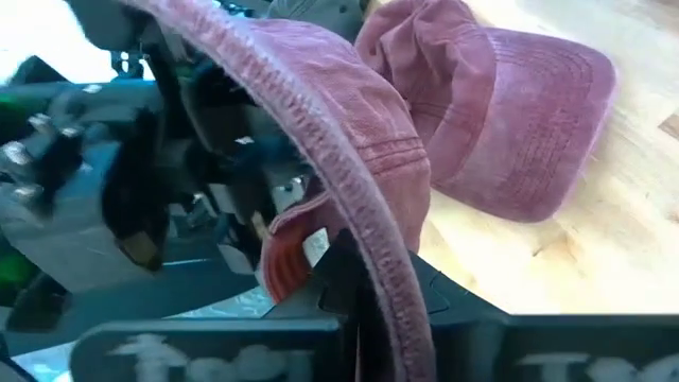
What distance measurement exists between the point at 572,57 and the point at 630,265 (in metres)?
0.145

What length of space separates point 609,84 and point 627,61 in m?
0.030

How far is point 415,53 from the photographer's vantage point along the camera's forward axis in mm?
334

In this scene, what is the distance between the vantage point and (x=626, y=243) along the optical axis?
230 millimetres

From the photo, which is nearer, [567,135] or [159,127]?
[159,127]

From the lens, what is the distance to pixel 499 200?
278 millimetres

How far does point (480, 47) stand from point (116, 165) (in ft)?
0.863

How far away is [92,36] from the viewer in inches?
4.57

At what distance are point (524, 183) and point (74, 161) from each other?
0.265 m

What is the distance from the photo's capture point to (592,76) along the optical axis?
221 mm

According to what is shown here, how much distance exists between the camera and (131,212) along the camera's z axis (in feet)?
0.440

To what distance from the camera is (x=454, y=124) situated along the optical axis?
27.7cm

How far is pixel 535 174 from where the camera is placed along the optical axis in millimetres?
245

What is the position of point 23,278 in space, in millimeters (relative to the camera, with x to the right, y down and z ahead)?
(-141, 39, 153)

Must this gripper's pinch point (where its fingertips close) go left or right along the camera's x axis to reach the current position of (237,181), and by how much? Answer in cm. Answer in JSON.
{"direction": "left", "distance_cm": 5.8}

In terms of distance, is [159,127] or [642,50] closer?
[159,127]

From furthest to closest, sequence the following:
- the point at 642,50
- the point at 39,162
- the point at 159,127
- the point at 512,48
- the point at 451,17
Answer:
the point at 451,17 → the point at 512,48 → the point at 642,50 → the point at 159,127 → the point at 39,162

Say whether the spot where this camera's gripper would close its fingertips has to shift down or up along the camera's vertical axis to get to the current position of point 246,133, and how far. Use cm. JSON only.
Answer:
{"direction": "up", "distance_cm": 4.4}

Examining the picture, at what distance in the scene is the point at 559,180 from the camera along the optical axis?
235 millimetres

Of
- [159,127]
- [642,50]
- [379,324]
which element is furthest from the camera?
[642,50]

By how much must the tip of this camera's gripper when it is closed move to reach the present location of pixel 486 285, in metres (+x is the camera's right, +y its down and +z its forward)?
(0.124, 0.068, 0.203)

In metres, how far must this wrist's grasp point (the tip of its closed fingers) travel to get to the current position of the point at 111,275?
0.100

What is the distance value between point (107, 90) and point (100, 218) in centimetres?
7.5

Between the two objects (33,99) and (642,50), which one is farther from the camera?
(642,50)

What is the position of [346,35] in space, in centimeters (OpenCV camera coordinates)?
(0.9, -17.6, 39.1)

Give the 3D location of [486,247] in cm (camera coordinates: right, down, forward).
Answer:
(13.4, 5.2, 31.2)

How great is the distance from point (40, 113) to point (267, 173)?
109mm
